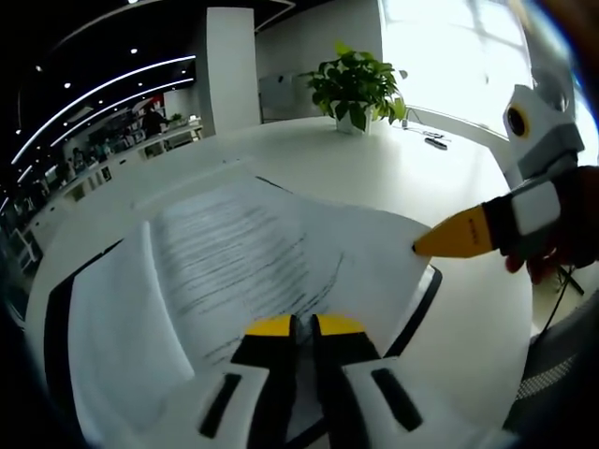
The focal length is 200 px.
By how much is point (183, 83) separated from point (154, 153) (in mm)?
3615

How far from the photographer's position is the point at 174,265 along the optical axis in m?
0.158

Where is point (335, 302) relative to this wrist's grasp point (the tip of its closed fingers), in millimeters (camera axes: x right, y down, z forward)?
(20, -4, 13)

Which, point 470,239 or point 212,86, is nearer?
point 470,239

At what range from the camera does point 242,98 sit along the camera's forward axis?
232.3 cm

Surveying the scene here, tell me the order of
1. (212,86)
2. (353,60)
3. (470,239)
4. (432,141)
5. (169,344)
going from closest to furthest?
(470,239) → (169,344) → (353,60) → (432,141) → (212,86)

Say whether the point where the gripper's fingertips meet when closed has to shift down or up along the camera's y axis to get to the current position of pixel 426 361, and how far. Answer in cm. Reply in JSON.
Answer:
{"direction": "down", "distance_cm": 3.5}

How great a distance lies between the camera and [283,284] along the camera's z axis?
0.472ft

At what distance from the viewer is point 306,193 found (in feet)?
0.927

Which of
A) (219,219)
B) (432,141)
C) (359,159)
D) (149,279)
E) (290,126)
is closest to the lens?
(149,279)

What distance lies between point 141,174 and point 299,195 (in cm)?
60.4

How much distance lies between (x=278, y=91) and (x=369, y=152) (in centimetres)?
313.3

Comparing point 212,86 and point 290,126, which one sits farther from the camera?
point 212,86

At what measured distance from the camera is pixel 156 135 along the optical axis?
9.879 ft

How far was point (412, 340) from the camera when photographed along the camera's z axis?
0.106 m

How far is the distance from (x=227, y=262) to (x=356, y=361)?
0.443ft

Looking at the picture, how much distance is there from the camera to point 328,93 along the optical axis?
58.0 cm

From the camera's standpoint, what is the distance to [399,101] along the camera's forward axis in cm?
56.6

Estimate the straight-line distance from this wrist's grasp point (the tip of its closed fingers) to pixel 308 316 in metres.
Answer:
0.007

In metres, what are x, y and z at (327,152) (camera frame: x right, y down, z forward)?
(0.061, -0.178, 0.456)

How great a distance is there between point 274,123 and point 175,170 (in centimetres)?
73.6

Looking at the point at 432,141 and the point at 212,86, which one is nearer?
the point at 432,141

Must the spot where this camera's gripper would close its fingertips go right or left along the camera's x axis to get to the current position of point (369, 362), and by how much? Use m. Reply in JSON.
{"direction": "right", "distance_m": 0.022}

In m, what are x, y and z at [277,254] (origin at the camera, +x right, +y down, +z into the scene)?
(-0.021, 0.026, 0.170)

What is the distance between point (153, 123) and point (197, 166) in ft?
14.058

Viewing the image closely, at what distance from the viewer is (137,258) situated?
6.54 inches

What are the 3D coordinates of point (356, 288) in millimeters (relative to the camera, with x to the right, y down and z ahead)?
(39, 46, 135)
